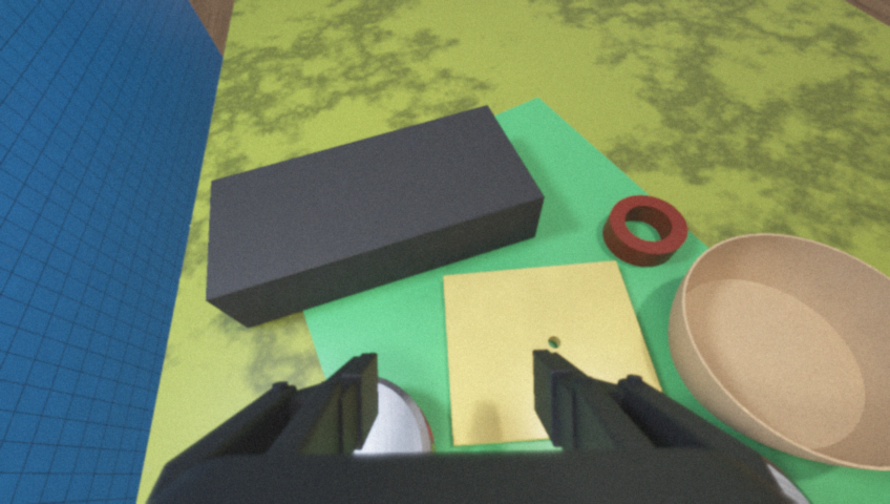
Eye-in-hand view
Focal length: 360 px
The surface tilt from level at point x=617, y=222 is 0°.
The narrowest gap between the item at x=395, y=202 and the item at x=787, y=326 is 9.5 cm.
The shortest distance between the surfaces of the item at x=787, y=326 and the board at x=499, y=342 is 1.3 cm.
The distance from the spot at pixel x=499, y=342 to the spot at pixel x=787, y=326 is 18.2 cm.
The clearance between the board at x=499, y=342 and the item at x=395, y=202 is 1.2 cm.
